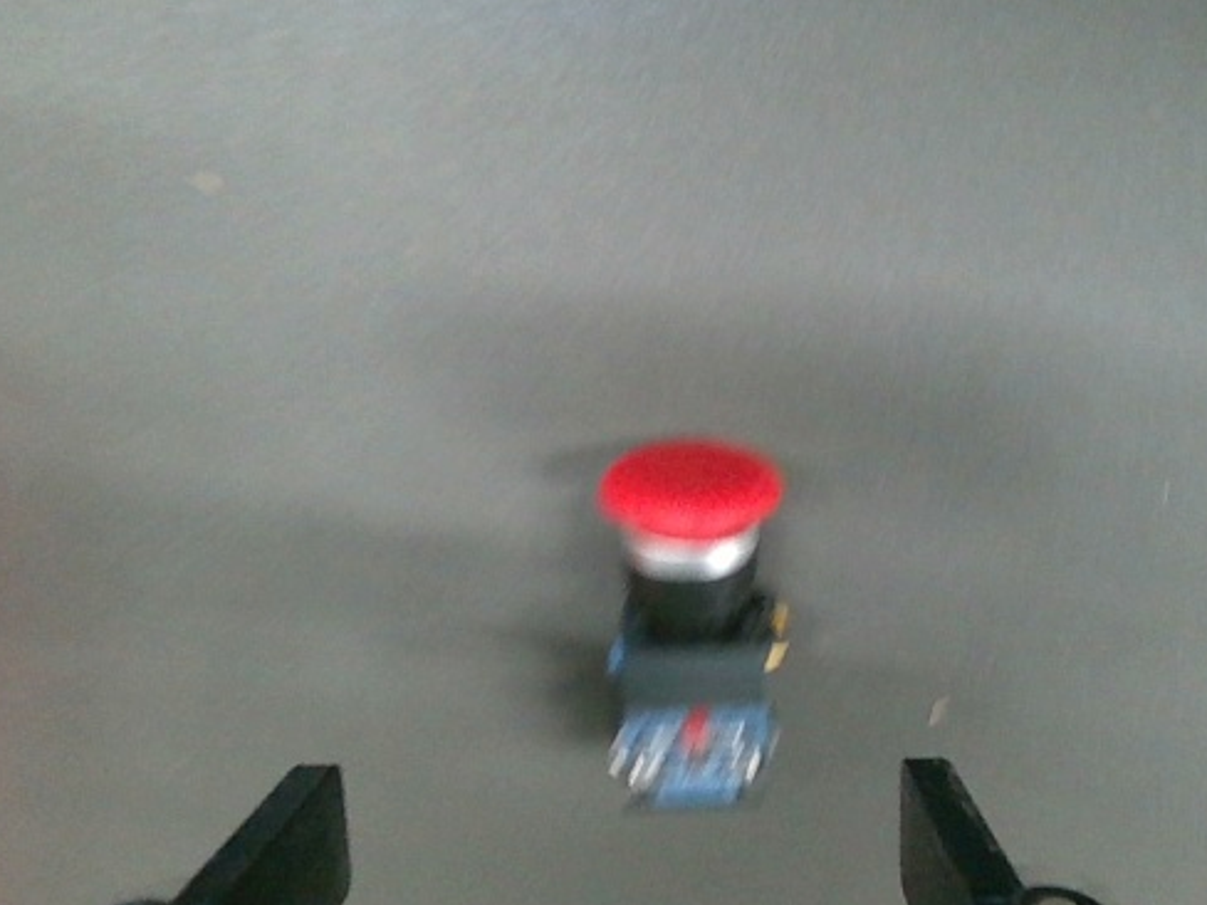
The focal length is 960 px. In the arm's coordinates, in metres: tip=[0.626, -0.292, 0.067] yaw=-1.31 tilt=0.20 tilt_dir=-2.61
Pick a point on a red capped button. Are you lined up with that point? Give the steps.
Red capped button: at (693, 604)
Spot straight below the gripper: (628, 688)
Error right in the image ≈ 0.015 m
Error up in the image ≈ 0.018 m
Image right, in the arm's axes = (cos(yaw), sin(yaw)) = (cos(-1.31), sin(-1.31)) = (0.258, -0.966)
Image up, in the arm's axes = (-sin(yaw), cos(yaw)) = (0.966, 0.258)
Move = error right × image right + error up × image up = 0.015 × (0.258, -0.966) + 0.018 × (0.966, 0.258) = (0.021, -0.010) m
Target = tip + move = (0.626, -0.292) + (0.021, -0.010) = (0.647, -0.302) m
Distance to move = √(0.021² + (-0.010)²) = 0.023 m
Lined up (within 0.02 m)? 0.023 ≥ 0.02, so no
